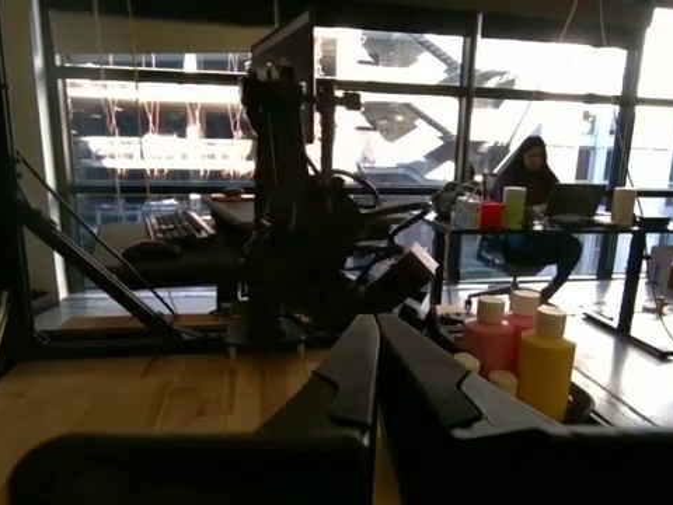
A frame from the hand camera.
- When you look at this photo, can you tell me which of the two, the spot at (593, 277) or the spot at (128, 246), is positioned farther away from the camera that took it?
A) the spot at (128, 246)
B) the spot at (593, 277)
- B
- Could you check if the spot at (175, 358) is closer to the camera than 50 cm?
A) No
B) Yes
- A
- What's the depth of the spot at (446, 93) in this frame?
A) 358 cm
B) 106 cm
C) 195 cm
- A
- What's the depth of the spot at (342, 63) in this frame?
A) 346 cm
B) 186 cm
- A
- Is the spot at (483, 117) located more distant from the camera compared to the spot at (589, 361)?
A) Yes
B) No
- A
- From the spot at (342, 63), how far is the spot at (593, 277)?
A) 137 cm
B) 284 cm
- B
